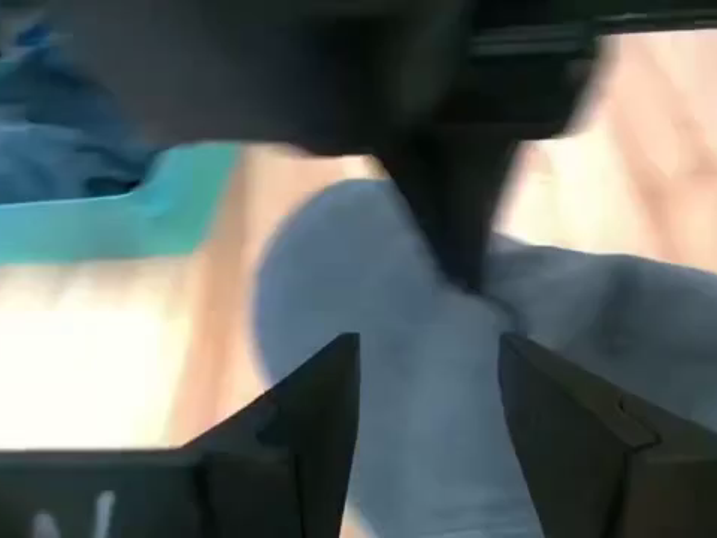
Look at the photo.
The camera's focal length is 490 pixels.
<question>What is the depth value of pixel (387, 145)? In centimetres, please. No need to be exact.</question>
<answer>12 cm</answer>
<question>What is the depth value of pixel (626, 221)? In centimetres, please. No need to be exact.</question>
<answer>27 cm</answer>
<question>What is the depth value of pixel (99, 253)? In centimetres, please. No need to be exact.</question>
<answer>36 cm</answer>
<question>What is the depth value of pixel (242, 171)? In centimetres, please. No need to be exact.</question>
<answer>38 cm</answer>
<question>What is the depth value of pixel (602, 404)? In centimetres, please. No need to be exact.</question>
<answer>7 cm</answer>
